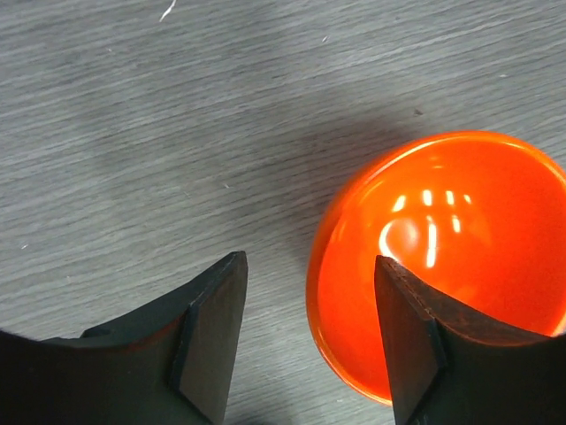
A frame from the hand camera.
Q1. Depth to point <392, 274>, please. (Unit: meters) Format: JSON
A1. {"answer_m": 0.11}

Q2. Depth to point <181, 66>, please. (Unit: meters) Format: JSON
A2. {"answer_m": 0.16}

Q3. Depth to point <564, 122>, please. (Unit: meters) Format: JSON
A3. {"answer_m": 0.18}

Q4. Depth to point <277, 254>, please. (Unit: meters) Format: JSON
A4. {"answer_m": 0.19}

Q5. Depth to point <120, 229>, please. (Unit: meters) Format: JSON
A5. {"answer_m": 0.18}

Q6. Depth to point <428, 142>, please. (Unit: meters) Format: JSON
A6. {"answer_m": 0.12}

